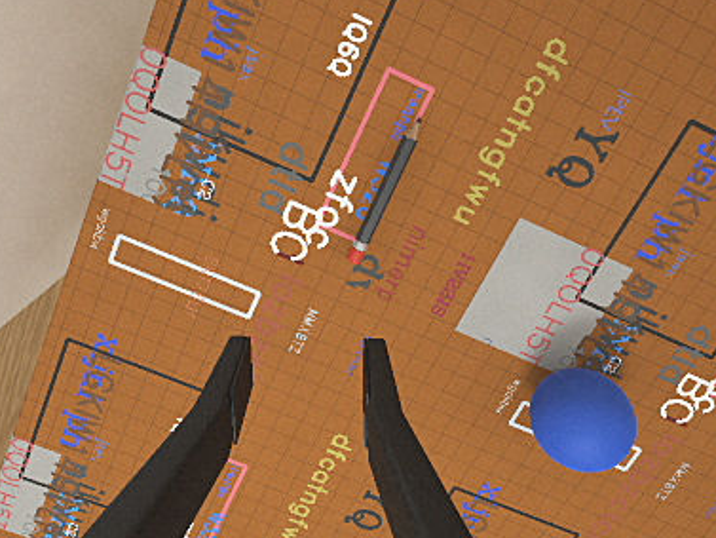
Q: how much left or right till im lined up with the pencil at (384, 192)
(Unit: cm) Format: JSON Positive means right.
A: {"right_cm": 3.3}
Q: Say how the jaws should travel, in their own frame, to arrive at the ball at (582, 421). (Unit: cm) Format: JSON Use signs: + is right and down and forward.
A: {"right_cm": 15.7, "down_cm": 14.9, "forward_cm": 16.6}
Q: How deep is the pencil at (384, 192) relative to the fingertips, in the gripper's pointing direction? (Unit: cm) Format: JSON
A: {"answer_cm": 21.6}
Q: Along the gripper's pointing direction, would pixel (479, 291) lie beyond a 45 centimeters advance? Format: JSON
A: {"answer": false}
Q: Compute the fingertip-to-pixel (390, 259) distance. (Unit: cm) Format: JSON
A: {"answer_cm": 23.8}
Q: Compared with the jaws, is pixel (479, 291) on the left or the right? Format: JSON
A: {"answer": "right"}
